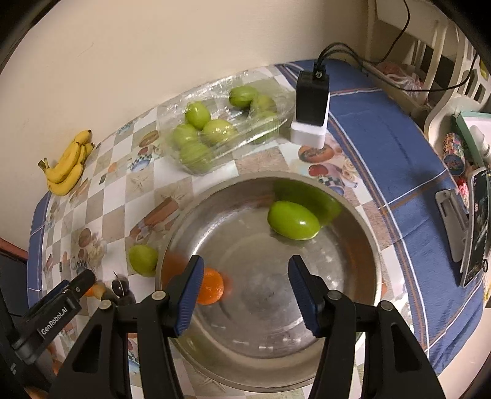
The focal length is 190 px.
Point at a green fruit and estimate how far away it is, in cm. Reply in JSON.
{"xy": [292, 220], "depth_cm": 18.3}
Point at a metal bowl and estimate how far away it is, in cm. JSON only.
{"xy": [251, 341], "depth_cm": 17.1}
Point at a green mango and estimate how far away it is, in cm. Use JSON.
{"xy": [241, 96], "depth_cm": 26.5}
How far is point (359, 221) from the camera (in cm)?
16.4
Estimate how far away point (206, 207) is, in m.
0.213
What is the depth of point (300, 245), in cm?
20.1
